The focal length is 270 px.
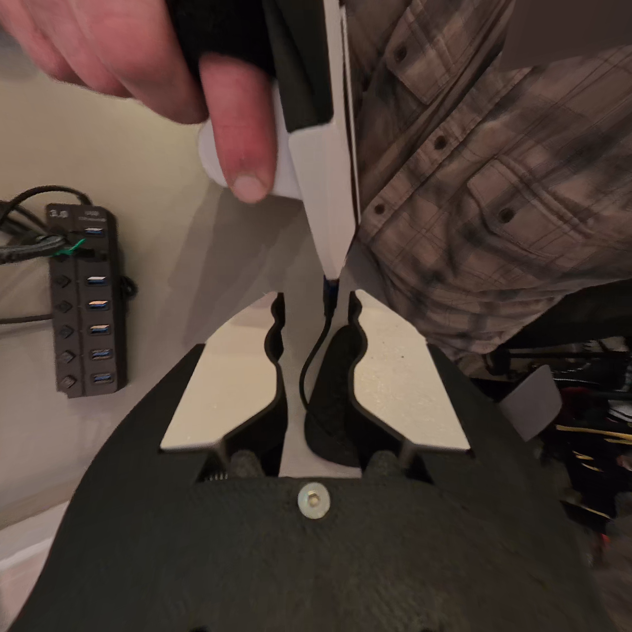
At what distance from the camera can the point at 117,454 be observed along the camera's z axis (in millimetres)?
60

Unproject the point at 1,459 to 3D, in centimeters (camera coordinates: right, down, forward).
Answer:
(-26.7, 12.2, 22.5)

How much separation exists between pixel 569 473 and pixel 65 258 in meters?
1.863

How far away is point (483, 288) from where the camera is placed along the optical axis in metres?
0.328

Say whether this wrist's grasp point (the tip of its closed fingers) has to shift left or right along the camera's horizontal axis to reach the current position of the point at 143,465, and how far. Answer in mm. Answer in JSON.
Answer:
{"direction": "left", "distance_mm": 38}

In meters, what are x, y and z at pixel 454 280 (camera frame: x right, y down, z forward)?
(0.176, -0.045, 0.338)

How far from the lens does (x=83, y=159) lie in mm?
276

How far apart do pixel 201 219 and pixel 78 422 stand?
242mm

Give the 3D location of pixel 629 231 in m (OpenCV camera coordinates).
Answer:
(0.250, -0.068, 0.212)

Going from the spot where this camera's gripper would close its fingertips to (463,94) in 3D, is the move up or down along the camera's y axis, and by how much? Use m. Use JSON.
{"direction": "up", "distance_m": 0.205}

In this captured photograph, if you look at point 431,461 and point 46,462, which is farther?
point 46,462

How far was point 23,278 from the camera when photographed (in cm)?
24.5

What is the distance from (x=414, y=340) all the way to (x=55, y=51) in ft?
0.520

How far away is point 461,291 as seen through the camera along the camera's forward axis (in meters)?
0.350

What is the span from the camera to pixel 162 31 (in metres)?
0.071

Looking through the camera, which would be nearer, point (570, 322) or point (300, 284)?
point (300, 284)

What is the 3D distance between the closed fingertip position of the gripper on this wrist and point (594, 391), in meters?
1.820

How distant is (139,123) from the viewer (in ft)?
0.995

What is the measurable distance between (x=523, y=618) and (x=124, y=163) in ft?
1.339

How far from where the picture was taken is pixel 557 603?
3.9 cm

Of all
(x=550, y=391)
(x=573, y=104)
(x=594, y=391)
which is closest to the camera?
(x=573, y=104)

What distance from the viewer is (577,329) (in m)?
0.588

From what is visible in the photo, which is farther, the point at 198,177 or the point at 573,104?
the point at 198,177

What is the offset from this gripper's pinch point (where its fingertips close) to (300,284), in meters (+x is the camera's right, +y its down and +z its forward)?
(-0.022, -0.033, 0.221)

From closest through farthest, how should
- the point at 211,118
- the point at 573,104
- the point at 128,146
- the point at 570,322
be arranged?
the point at 211,118 → the point at 573,104 → the point at 128,146 → the point at 570,322

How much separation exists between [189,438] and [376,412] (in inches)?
1.82

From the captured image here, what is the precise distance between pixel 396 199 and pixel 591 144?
17.0cm
